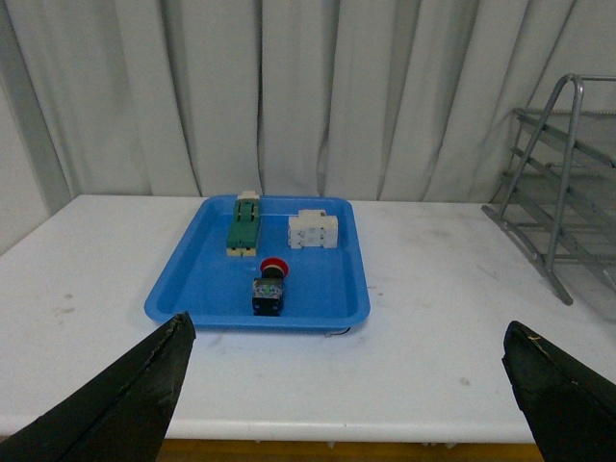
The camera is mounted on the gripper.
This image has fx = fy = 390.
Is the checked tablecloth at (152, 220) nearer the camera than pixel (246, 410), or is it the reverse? checked tablecloth not found
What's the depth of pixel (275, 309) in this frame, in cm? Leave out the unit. 47.1
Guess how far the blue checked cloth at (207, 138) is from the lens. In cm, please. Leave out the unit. can't see any blue checked cloth
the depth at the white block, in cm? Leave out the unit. 60.4
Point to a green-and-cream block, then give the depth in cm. (244, 225), 62.3 centimeters
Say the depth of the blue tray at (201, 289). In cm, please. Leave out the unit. 52.5
